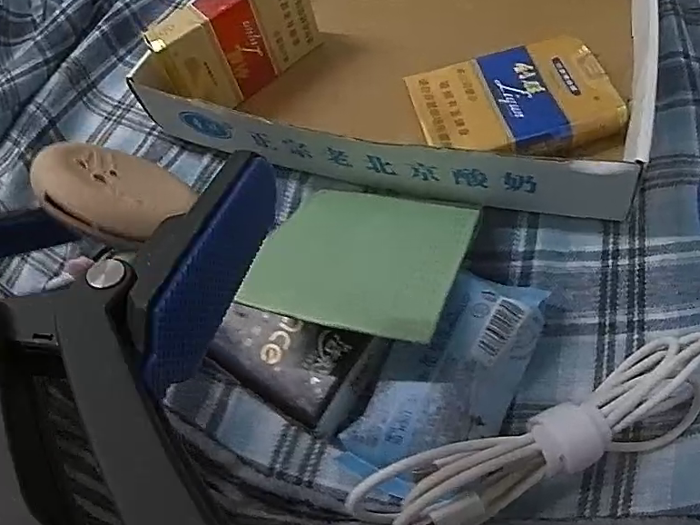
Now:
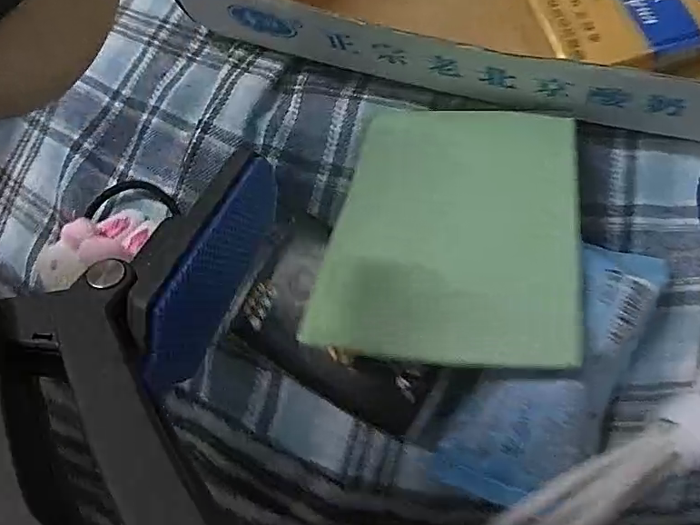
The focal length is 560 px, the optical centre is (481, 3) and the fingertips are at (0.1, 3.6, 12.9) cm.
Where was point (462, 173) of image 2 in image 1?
[350, 236]
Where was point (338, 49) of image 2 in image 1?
[261, 146]
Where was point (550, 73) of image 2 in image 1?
[418, 158]
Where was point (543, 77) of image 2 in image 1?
[412, 162]
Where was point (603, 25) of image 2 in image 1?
[473, 121]
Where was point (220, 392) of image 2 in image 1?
[180, 400]
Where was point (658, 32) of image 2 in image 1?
[525, 124]
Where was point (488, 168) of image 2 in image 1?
[371, 232]
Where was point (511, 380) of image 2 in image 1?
[399, 381]
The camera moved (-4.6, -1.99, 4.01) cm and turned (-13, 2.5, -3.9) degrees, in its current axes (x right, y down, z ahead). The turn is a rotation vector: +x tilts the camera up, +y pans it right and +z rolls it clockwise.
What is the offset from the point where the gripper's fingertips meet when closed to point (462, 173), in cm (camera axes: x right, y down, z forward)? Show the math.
Match in image 1: (350, 236)
Lens distortion: too large to triangulate
Depth by eye ≈ 16.3 cm
Right of the camera ≈ -0.6 cm
Down from the camera ≈ 5.1 cm
From the fingertips = (right, down, depth) - fingertips = (-0.6, 5.1, 16.3) - (0.1, 3.6, 12.9) = (-0.7, 1.5, 3.4) cm
If I closed now, would that point be between the fingertips? no
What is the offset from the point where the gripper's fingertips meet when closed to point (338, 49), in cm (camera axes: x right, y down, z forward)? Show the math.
Match in image 1: (261, 146)
Lens distortion: too large to triangulate
Depth by eye ≈ 19.8 cm
Right of the camera ≈ -5.2 cm
Down from the camera ≈ 1.7 cm
From the fingertips = (right, down, depth) - fingertips = (-5.2, 1.7, 19.8) - (0.1, 3.6, 12.9) = (-5.3, -1.9, 6.9) cm
If I closed now, would that point be between the fingertips? no
